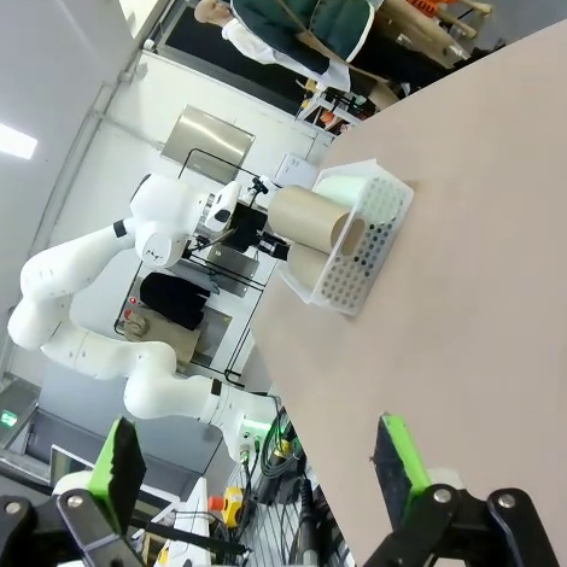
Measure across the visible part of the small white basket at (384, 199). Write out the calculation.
Real size ~ 20.2 cm
Edges: (316, 304), (376, 164)
Size in the image = sqrt((376 - 316)**2 + (304 - 164)**2) = 152 px
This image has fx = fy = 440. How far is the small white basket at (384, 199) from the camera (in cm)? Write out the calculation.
Distance = focal length * real size / size in the image = 440 * 20.2 / 152 = 58.5 cm
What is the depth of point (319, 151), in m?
4.209
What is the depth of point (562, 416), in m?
0.222
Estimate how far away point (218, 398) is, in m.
1.046
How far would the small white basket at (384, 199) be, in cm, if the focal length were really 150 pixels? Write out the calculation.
Distance = focal length * real size / size in the image = 150 * 20.2 / 152 = 19.9 cm
